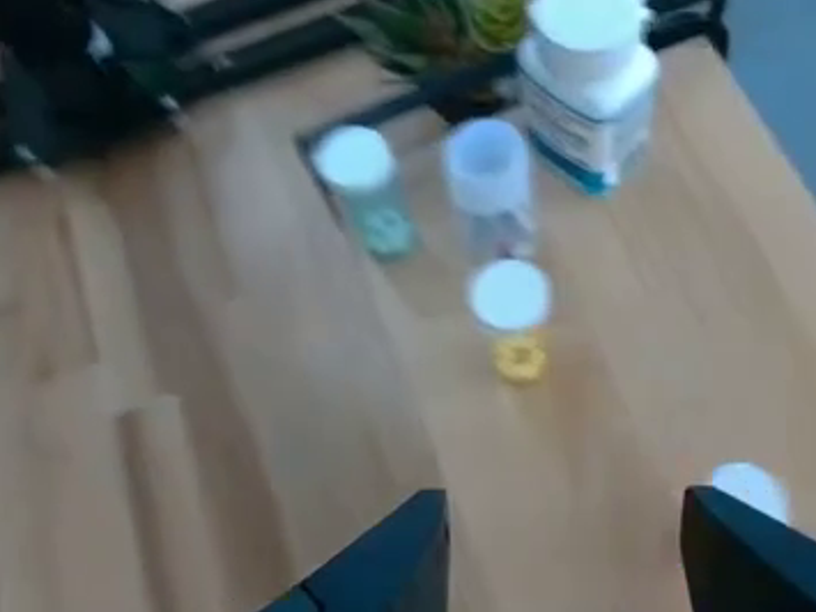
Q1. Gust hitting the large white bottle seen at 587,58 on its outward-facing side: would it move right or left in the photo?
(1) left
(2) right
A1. (1)

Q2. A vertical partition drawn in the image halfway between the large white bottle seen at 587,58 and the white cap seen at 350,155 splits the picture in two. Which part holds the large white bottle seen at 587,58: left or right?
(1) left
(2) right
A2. (2)

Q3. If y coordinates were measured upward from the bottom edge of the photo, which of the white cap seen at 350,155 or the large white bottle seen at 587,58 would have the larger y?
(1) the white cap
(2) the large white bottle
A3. (2)

